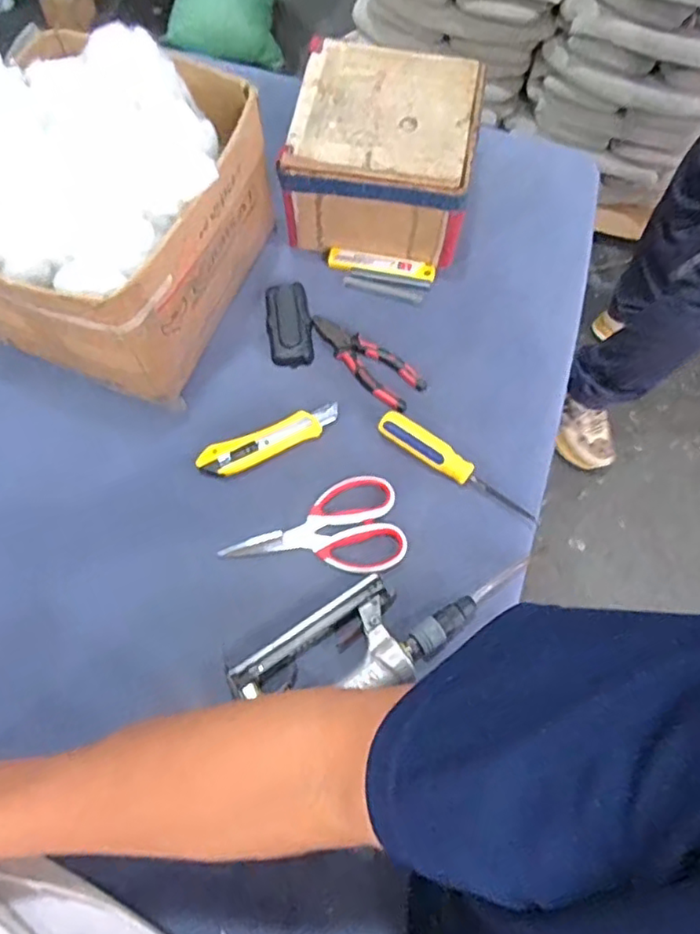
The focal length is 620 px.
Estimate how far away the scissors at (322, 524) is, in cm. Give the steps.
Opposite edges: (218, 552), (407, 552)
Actual size across the line of sight ~ 19.9 cm
Size in the image = 407 - 218 = 189 px
Depth = focal length * actual size / size in the image = 620 * 19.9 / 189 = 65.3 cm
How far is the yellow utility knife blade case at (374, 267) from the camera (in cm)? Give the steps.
Opposite edges: (327, 258), (435, 276)
Actual size across the line of sight ~ 13.8 cm
Size in the image = sqrt((435 - 327)**2 + (276 - 258)**2) = 109 px
Depth = focal length * actual size / size in the image = 620 * 13.8 / 109 = 78.5 cm
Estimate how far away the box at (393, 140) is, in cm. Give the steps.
Opposite edges: (393, 48), (363, 253)
Actual size across the line of sight ~ 25.4 cm
Size in the image = sqrt((393 - 363)**2 + (253 - 48)**2) = 207 px
Depth = focal length * actual size / size in the image = 620 * 25.4 / 207 = 76.1 cm
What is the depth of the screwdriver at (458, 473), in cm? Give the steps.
Opposite edges: (381, 417), (537, 521)
Actual size across the line of sight ~ 20.4 cm
Size in the image = sqrt((537 - 381)**2 + (521 - 417)**2) = 187 px
Depth = focal length * actual size / size in the image = 620 * 20.4 / 187 = 67.6 cm
